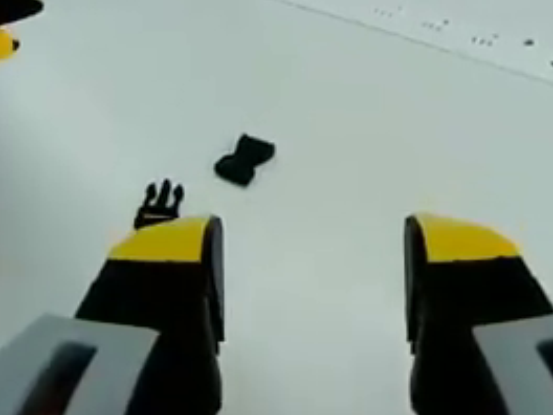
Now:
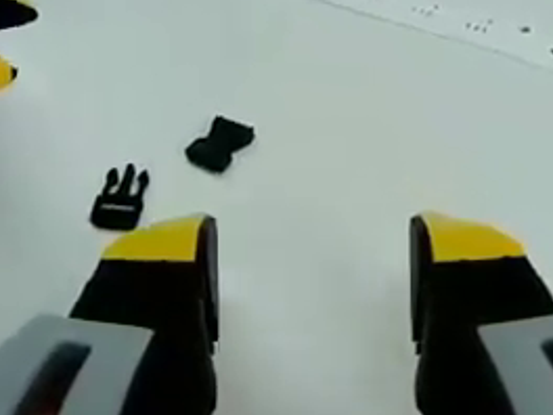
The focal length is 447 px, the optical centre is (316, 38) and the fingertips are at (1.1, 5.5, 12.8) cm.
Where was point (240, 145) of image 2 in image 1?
[261, 160]
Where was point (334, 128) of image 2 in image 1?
[347, 144]
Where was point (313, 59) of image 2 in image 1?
[329, 77]
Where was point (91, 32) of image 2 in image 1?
[118, 51]
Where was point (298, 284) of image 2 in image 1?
[310, 285]
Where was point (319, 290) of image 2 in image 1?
[328, 291]
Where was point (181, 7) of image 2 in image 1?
[204, 26]
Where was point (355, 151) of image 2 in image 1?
[365, 165]
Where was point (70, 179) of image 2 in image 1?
[98, 198]
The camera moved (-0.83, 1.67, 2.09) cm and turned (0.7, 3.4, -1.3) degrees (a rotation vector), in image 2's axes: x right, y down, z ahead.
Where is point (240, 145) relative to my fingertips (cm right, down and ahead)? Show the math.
Same point in image 1: (261, 160)
Lens distortion: too large to triangulate
Depth ≈ 20.6 cm
Right of the camera ≈ -3.6 cm
Down from the camera ≈ 5.1 cm
Offset = (right, down, depth) − fingertips = (-3.6, 5.1, 20.6) − (1.1, 5.5, 12.8) = (-4.7, -0.4, 7.8) cm
Between the fingers? no
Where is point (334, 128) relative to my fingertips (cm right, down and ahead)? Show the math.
Same point in image 1: (347, 144)
Lens distortion: small
Corrected for the turn = (347, 144) rotated by (-0.7, -3.4, 1.3) degrees = (318, 150)
Disparity in y = 150 − 128 = 22 px
Pixels from centre = 150 − 38 = 112 px
Depth = (focal length × move down − pixels from centre × move ahead) ÷ disparity = (447 × 1.67 − 112 × 2.09) ÷ 22 = (746.49 − 234.08) ÷ 22 = 512.41 ÷ 22 = 23.3 cm
Right of the camera = (x − centre x) × depth ÷ focal length = (334 − 316) × 23.3 ÷ 447 = 0.9 cm
Down from the camera = (y − centre y) × depth ÷ focal length = (128 − 38) × 23.3 ÷ 447 = 4.7 cm
Offset = (right, down, depth) − fingertips = (0.9, 4.7, 23.3) − (1.1, 5.5, 12.8) = (-0.2, -0.8, 10.5) cm
Between the fingers? no
